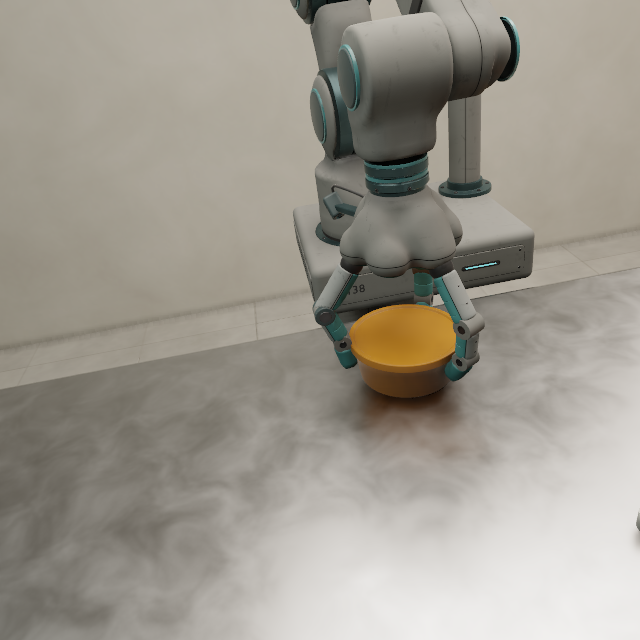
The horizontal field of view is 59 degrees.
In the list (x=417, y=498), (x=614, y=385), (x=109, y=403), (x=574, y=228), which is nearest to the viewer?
(x=417, y=498)

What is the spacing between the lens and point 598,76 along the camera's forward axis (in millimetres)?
2358

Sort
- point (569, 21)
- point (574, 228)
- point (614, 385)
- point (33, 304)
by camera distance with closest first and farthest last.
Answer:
point (614, 385)
point (569, 21)
point (33, 304)
point (574, 228)

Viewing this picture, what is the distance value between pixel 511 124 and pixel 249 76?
3.664 feet

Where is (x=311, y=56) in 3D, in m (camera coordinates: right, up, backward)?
(-0.033, 1.009, -2.164)

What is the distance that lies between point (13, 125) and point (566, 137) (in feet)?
7.422

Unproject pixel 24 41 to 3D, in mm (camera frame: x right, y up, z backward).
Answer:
(-1050, 989, -2007)

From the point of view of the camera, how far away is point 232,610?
1.414ft

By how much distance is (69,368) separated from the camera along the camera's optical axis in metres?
2.376

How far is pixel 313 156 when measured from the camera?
235.4cm

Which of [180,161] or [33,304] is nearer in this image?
[180,161]

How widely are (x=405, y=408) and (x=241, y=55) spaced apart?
191.6cm

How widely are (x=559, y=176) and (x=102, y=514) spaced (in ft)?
8.336

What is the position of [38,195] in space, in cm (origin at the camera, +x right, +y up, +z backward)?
(-113.4, 50.1, -227.5)

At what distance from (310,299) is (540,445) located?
6.893 ft

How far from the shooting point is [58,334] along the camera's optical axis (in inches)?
102.08

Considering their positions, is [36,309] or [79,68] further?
[36,309]

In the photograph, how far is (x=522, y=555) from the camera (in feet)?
1.435

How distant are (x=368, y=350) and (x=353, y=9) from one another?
0.474 metres

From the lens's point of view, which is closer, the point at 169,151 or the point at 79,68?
the point at 79,68

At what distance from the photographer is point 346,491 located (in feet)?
1.690

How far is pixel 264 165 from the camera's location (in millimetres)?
2344

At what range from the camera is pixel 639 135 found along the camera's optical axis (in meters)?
2.513
